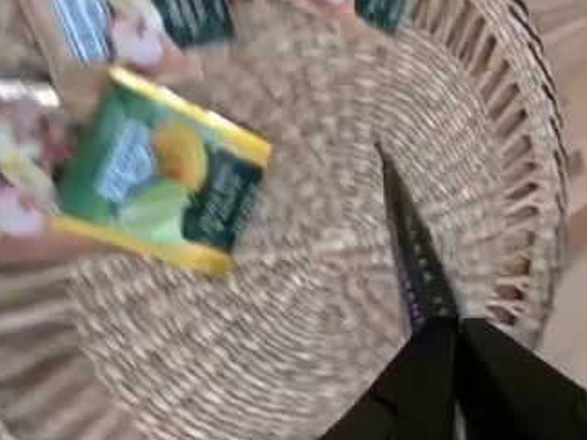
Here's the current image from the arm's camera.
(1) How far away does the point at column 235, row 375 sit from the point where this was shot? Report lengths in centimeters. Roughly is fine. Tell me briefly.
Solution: The camera is 29 cm from the point at column 235, row 375.
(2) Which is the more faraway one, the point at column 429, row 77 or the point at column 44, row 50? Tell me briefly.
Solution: Looks like the point at column 429, row 77.
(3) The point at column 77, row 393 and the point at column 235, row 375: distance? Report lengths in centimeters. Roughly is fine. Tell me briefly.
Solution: That's roughly 7 cm.
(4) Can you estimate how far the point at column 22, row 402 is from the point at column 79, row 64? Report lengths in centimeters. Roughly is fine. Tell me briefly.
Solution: About 13 cm apart.
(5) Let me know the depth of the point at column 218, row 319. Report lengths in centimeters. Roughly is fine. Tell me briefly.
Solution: The point at column 218, row 319 sits about 29 cm away.
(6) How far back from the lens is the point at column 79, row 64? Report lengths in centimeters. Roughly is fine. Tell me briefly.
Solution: That's 24 cm.
